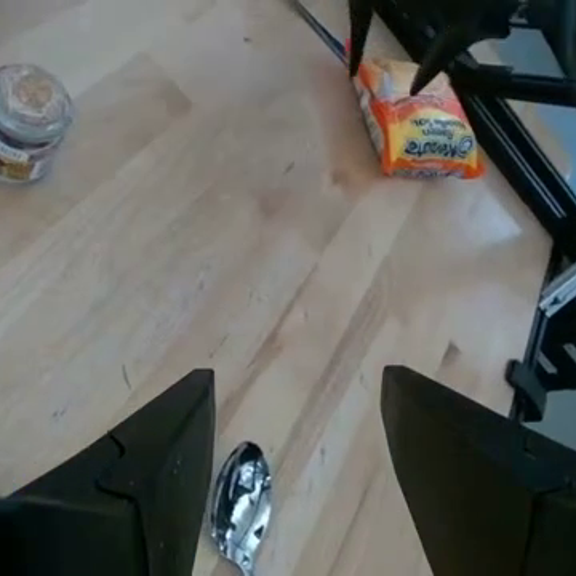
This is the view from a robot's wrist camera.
Prompt: Ignoring left-right and up-down, how far ahead of the fingers along the approach axis is the metal spoon at (240,496)?
Response: 120 mm

Prompt: Sideways move to line up with the metal spoon at (240,496), please.
Response: left 14 mm

Prompt: relative position of the small jar at (24,111) wrt fingertips in gripper coords
Response: left 110 mm; up 53 mm; forward 147 mm

